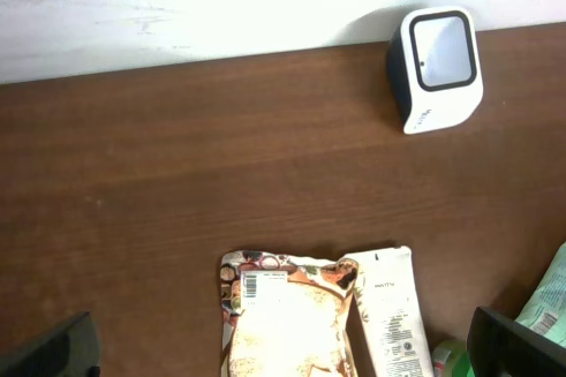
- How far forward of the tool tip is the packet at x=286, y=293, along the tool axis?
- 0.239 meters.
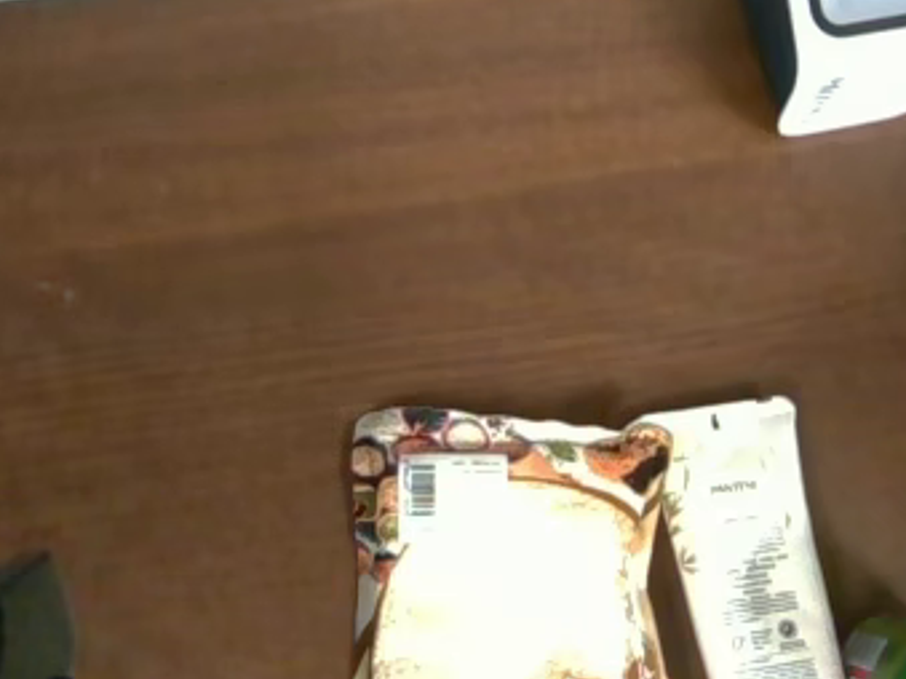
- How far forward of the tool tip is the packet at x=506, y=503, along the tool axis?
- 0.239 meters.
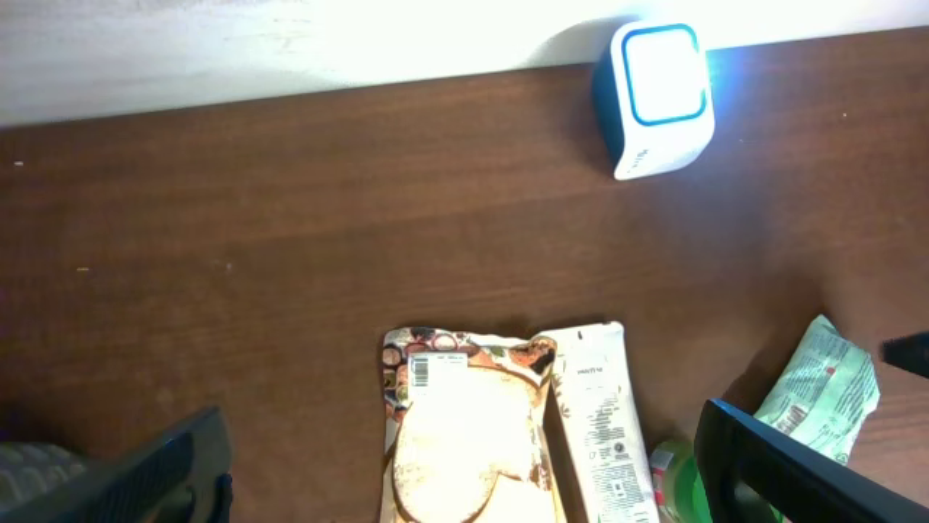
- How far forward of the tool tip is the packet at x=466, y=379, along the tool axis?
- 0.239 meters.
